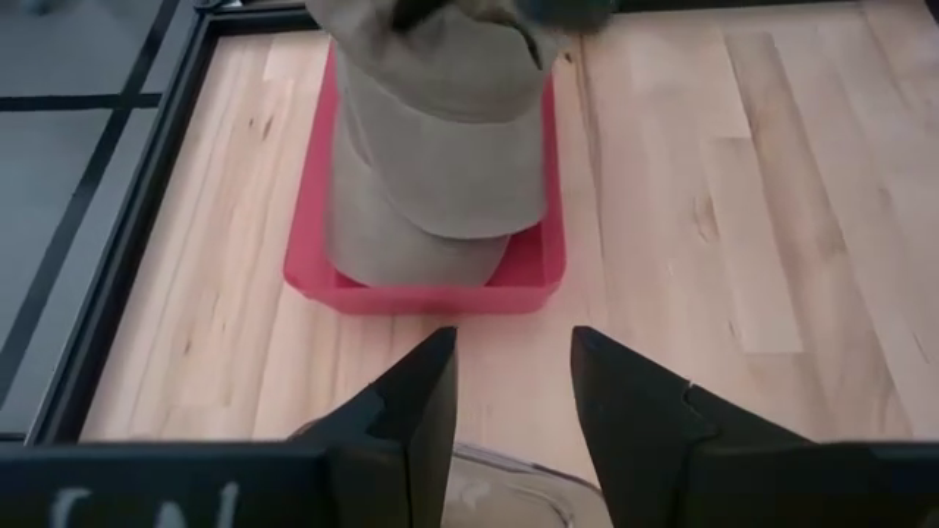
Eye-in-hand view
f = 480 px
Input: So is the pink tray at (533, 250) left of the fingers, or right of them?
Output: For the pink tray at (533, 250), it's right.
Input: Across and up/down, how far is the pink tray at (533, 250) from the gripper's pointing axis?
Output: The gripper should go 3.6 cm right and 5.8 cm down.
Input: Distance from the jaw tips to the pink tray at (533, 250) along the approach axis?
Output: 26.0 cm forward.
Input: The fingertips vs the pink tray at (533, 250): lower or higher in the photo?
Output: The fingertips are lower in the photo.
